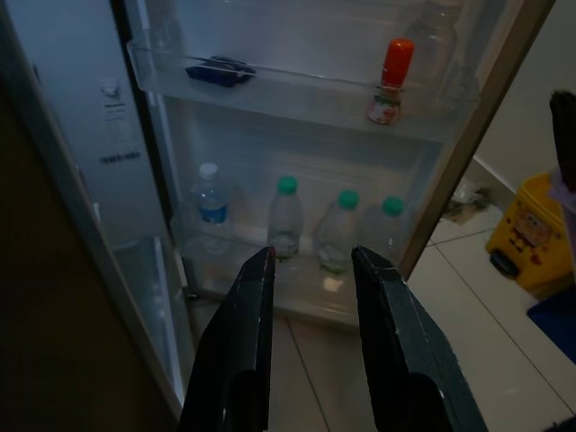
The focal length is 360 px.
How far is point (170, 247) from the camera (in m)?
0.697
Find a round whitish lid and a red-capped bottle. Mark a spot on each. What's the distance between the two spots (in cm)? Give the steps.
Round whitish lid: pixel (209, 170), depth: about 51.6 cm
Red-capped bottle: pixel (384, 105), depth: about 38.0 cm
Difference across the image: about 22.0 cm
Depth difference = 51.6 - 38.0 = 13.6 cm
Straight-line distance = sqrt(difference across the image^2 + depth difference^2) = sqrt(22.0^2 + 13.6^2) = 25.9 cm
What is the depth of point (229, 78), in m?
0.422
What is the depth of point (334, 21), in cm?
40.1
